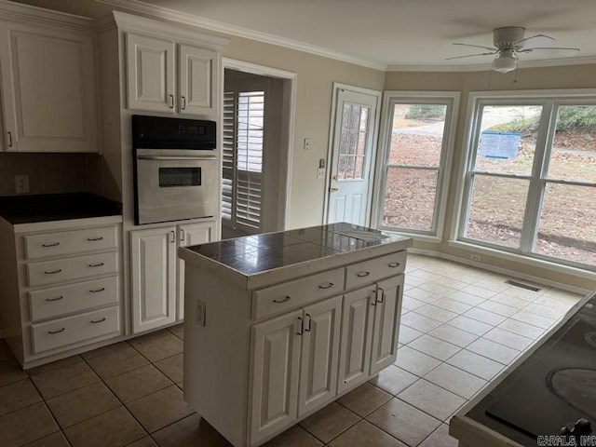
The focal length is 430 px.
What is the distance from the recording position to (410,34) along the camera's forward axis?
3.77m

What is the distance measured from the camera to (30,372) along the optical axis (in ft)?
8.64

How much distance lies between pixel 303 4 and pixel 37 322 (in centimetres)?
272

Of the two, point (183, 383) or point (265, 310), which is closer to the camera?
point (265, 310)

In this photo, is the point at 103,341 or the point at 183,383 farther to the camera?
the point at 103,341

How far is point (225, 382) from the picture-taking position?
197cm

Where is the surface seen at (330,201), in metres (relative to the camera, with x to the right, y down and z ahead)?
(0.38, -0.26, 5.13)

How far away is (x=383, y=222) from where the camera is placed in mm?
5883

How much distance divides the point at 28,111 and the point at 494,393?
2.93m

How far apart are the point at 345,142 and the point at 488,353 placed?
292cm

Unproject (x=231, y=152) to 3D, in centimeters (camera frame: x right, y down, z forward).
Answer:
(-79, -84, 509)

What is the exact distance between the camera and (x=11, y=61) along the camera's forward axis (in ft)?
8.41

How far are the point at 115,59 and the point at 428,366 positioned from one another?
9.46 ft

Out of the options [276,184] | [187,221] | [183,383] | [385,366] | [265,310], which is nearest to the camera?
[265,310]

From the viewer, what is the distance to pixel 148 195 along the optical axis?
289 centimetres

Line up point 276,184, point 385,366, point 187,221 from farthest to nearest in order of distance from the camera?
point 276,184, point 187,221, point 385,366

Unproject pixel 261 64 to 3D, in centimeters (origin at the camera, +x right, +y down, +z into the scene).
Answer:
(-35, -149, 404)

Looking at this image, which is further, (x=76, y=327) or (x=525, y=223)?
(x=525, y=223)

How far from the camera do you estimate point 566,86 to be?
4520 millimetres

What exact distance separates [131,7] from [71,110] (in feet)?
3.02

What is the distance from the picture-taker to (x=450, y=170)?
5.43 metres

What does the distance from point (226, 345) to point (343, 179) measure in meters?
3.66

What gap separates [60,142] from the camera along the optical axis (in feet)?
9.32
